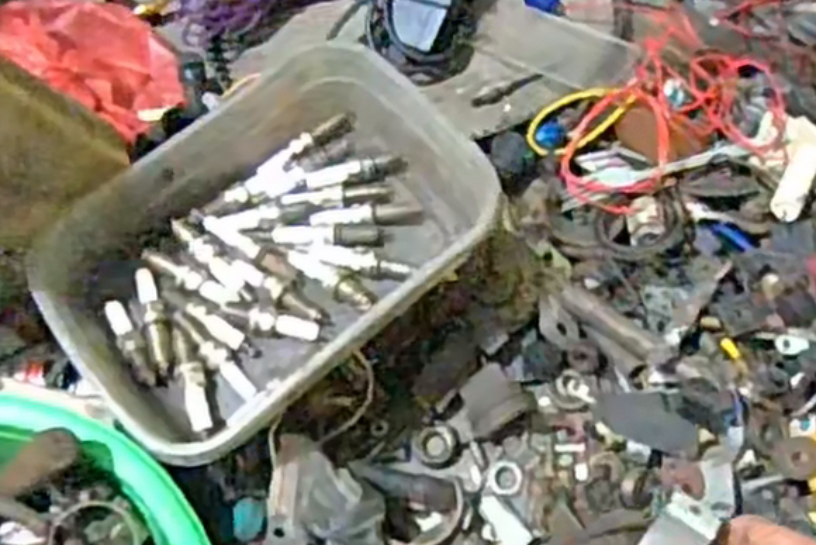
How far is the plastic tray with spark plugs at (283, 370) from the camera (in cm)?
60.6
